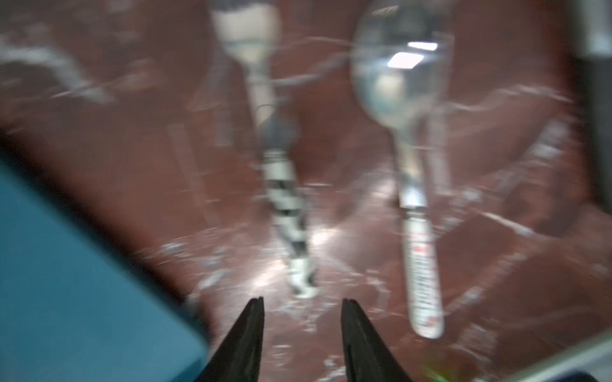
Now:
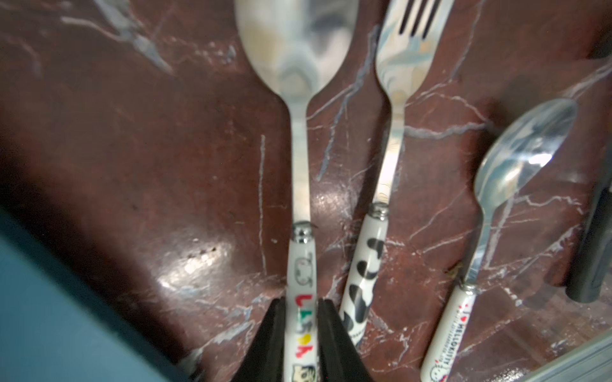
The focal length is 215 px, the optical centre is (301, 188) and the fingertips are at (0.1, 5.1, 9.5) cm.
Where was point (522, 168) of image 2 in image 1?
[403, 76]
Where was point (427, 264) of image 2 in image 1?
[362, 199]
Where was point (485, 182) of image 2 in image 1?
[370, 103]
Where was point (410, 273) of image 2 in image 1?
[347, 212]
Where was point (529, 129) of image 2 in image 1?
[379, 30]
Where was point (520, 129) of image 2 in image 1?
[369, 34]
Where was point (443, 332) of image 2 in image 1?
[409, 269]
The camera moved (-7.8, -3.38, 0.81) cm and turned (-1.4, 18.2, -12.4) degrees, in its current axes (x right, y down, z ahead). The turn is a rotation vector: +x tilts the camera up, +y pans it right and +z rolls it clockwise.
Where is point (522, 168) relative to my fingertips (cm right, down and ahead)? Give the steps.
Match in image 1: (403, 76)
Lens distortion: small
Corrected for the turn = (403, 76) rotated by (1.4, -18.2, 12.4) degrees = (349, 97)
Shift in x = 349 − 522 = -173 px
Pixels from centre = 349 − 301 = 48 px
Depth = (focal length × move right − pixels from centre × move ahead) / shift = (215 × (-7.8) − 48 × 0.81) / (-173) = (-1677 − 38.88) / (-173) = -1715.88 / (-173) = 9.9 cm
Right of the camera = (x − centre x) × depth / focal length = (522 − 301) × 9.9 / 215 = 10.2 cm
Down from the camera = (y − centre y) × depth / focal length = (168 − 188) × 9.9 / 215 = -0.9 cm
From the fingertips = (right, down, depth) − fingertips = (10.2, -0.9, 9.9) − (0.1, 5.1, 9.5) = (10.1, -6.0, 0.4) cm
Is that point where the fingertips would close? no
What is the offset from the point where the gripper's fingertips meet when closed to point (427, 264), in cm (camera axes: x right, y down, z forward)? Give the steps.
Match in image 1: (362, 199)
Lens distortion: small
Corrected for the turn = (362, 199) rotated by (1.4, -18.2, 12.4) degrees = (290, 199)
Shift in x = 290 − 427 = -137 px
Pixels from centre = 290 − 301 = -11 px
Depth = (focal length × move right − pixels from centre × move ahead) / shift = (215 × (-7.8) − (-11) × 0.81) / (-137) = (-1677 − (-8.91)) / (-137) = -1668.09 / (-137) = 12.2 cm
Right of the camera ≈ 7.2 cm
Down from the camera ≈ 4.0 cm
From the fingertips = (right, down, depth) − fingertips = (7.2, 4.0, 12.2) − (0.1, 5.1, 9.5) = (7.1, -1.1, 2.7) cm
Is that point where the fingertips would close? no
